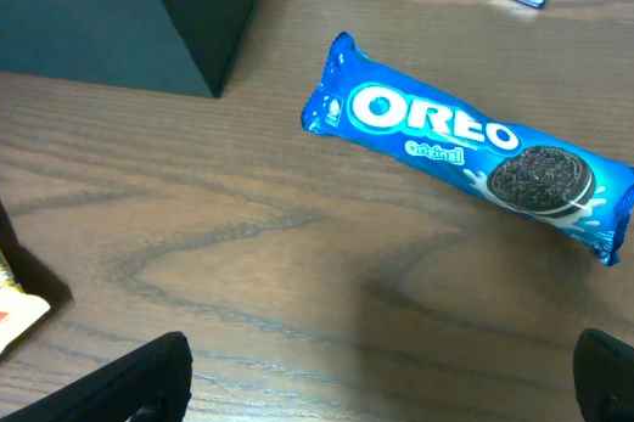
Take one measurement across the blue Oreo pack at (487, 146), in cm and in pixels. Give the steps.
Actual size ≈ 17.0 cm
Edges: (322, 73), (630, 209)
Size in pixels = √((630 - 322)² + (209 - 73)²) = 337 px
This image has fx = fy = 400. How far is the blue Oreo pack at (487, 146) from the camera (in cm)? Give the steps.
Depth = focal length × actual size / size in pixels = 400 × 17.0 / 337 = 20.2 cm
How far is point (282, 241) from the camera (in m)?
0.216
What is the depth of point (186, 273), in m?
0.209
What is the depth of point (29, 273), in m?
0.209
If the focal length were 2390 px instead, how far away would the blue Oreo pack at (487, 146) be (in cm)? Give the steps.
Depth = focal length × actual size / size in pixels = 2390 × 17.0 / 337 = 120.6 cm
